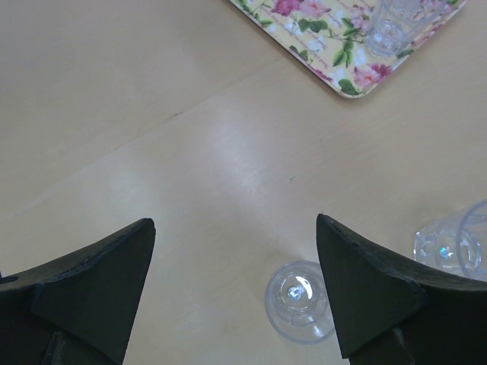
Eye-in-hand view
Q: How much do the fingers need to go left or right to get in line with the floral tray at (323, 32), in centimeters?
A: Right 10.4 cm.
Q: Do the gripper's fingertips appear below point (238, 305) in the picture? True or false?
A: False.
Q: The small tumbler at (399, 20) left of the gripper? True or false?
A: False.
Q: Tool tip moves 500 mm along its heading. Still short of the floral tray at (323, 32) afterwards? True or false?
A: False.
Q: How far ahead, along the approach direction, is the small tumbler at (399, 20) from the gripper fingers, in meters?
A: 0.307 m.
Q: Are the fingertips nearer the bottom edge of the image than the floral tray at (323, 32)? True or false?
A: True.
